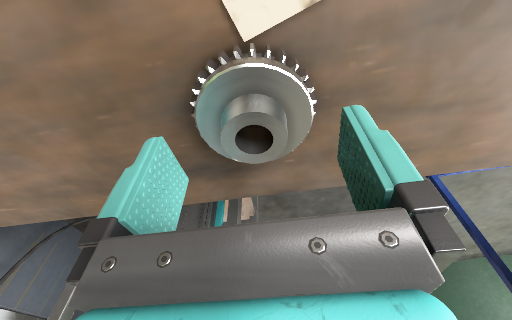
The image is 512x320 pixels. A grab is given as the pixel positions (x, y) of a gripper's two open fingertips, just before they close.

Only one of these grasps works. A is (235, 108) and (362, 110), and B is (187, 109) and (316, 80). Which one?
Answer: B

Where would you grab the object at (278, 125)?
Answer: [[190, 110], [317, 110]]

